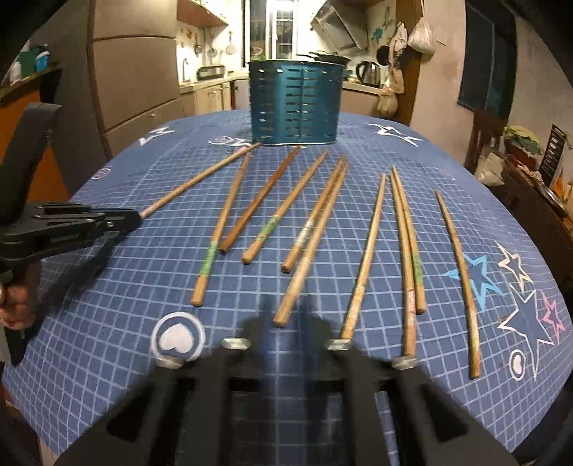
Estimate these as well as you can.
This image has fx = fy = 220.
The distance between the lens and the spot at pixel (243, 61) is 231.3 cm.
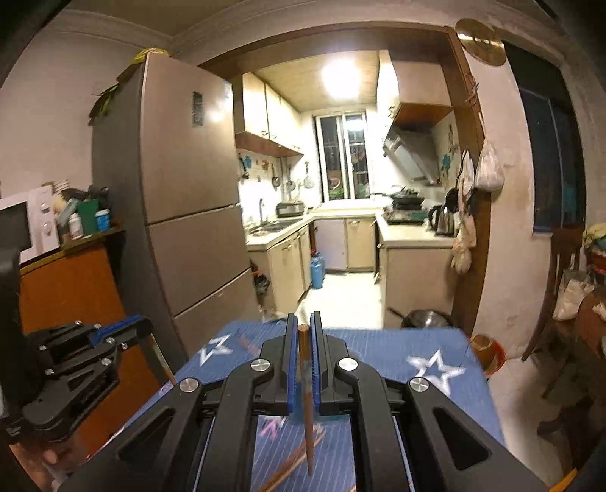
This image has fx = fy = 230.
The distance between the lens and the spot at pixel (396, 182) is 283.7 cm.
